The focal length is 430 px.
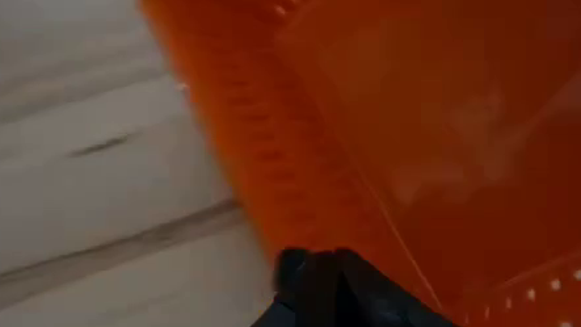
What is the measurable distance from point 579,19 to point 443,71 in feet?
0.15

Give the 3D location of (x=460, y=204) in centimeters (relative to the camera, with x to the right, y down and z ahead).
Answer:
(6.6, 1.6, 16.2)

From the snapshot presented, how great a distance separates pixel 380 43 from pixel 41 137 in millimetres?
143

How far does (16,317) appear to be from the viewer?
0.499ft

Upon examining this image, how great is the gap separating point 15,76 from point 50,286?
0.09m

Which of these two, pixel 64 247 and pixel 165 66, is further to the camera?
pixel 165 66

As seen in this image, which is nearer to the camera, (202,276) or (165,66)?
(202,276)

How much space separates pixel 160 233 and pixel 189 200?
17 millimetres

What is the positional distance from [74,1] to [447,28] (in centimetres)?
16.0

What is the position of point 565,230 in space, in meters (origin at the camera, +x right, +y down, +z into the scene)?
(0.099, 0.024, 0.148)

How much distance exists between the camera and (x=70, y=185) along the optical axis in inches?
6.59

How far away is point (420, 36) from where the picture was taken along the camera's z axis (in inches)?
6.82

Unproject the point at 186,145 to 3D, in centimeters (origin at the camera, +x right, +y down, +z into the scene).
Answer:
(-4.2, -0.7, 17.5)

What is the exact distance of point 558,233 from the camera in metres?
0.15

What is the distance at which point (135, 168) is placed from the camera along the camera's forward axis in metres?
0.17

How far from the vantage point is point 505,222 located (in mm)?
155

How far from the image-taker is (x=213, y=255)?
16.3 cm

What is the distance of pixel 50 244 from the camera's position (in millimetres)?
160

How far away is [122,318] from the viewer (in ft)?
0.51
